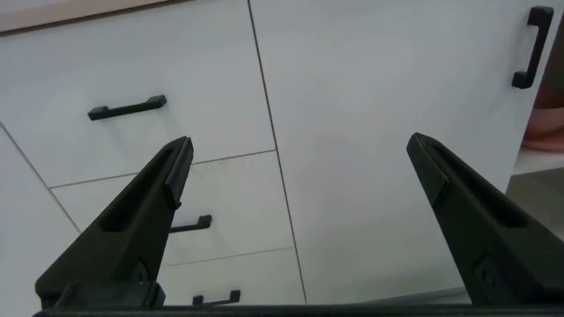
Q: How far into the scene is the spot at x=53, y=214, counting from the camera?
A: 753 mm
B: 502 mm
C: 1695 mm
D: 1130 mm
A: B
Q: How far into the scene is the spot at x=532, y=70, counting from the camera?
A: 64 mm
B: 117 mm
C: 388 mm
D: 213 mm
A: C
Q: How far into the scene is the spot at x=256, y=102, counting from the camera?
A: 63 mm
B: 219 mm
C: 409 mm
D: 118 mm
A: C
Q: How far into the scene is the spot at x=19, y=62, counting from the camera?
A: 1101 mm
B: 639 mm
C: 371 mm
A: C
